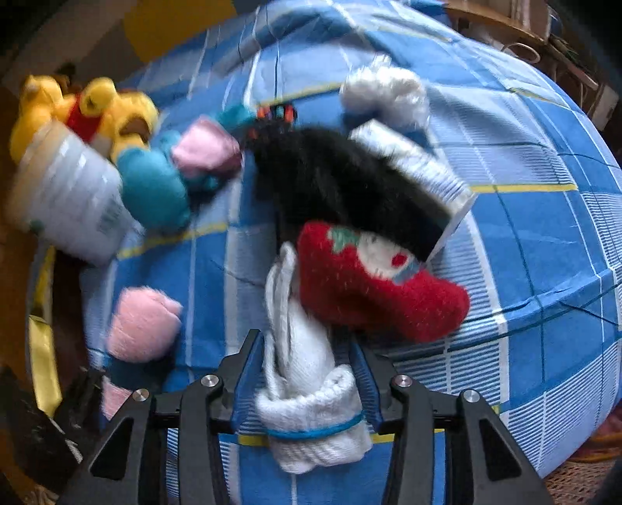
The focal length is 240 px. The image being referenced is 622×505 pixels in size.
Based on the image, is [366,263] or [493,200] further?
[493,200]

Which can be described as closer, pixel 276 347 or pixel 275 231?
pixel 276 347

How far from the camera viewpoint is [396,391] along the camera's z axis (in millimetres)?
71

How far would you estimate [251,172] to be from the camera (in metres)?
0.193

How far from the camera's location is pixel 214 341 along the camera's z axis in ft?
0.507

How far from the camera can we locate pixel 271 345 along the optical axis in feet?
0.359

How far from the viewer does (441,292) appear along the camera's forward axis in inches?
3.89

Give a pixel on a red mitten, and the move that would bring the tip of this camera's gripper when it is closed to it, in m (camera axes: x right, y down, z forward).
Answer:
(381, 288), offset (0.031, -0.029, -0.033)

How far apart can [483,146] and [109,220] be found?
1.244ft

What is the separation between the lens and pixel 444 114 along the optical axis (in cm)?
16.1

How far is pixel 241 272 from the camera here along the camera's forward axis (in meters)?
0.165

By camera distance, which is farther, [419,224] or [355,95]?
[355,95]

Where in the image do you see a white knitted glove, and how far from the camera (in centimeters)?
(307, 365), 9.9 centimeters

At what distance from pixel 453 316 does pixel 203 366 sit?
0.161 m

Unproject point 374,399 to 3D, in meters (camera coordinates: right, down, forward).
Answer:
(0.024, 0.044, 0.072)

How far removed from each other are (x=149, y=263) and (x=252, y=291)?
0.394 feet

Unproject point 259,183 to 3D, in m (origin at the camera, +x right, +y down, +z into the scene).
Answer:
(-0.038, -0.072, 0.186)

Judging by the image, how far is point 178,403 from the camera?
0.212ft

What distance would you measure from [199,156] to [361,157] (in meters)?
0.149
